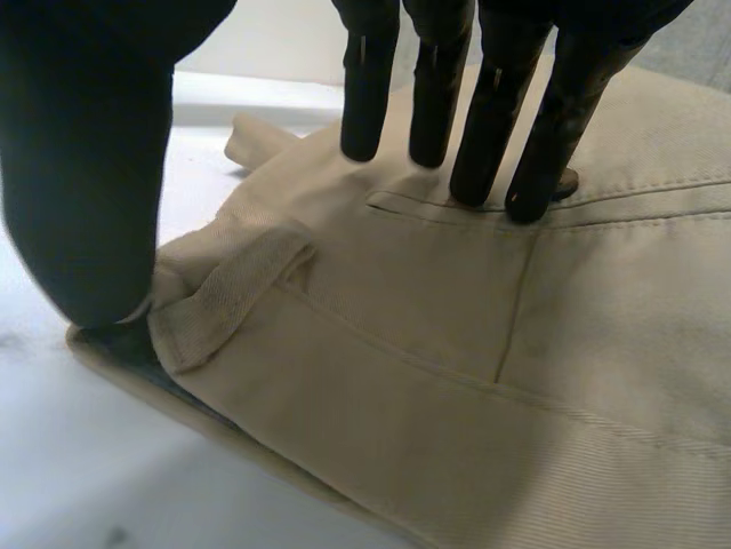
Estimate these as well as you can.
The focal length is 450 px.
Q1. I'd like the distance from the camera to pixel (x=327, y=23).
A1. 77.0 cm

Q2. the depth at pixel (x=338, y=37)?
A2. 79.5 cm

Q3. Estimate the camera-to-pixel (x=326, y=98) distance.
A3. 72.0 cm

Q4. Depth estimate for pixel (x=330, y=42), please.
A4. 79.0 cm

